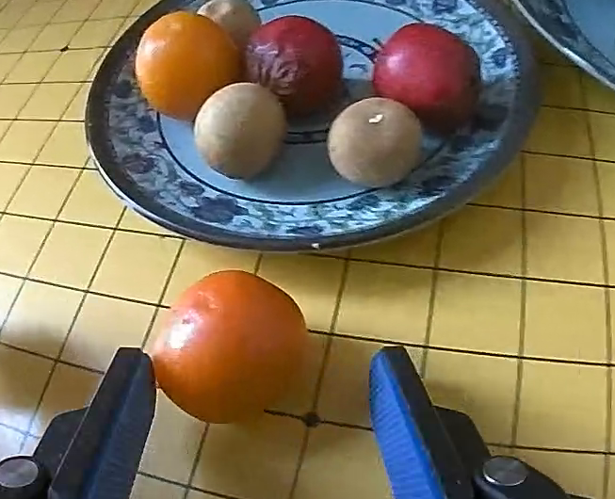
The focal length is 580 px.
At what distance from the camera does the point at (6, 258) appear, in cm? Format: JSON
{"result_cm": 16.4}
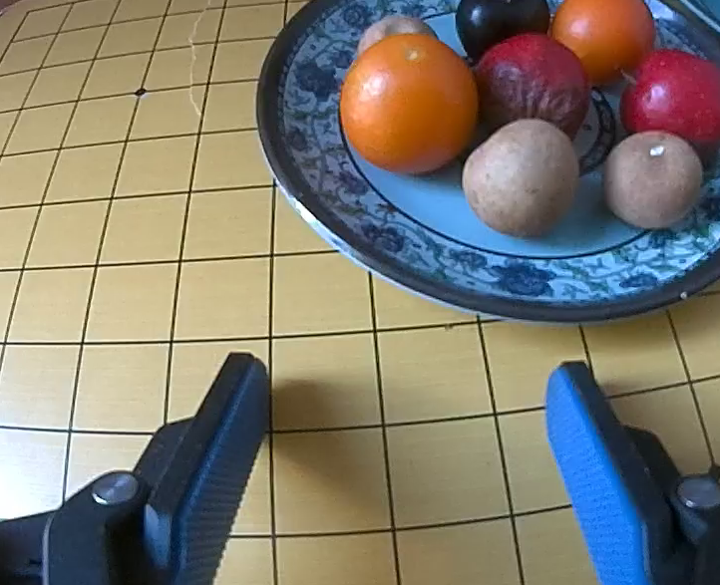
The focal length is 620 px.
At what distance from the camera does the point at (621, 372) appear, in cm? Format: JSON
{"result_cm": 12.5}
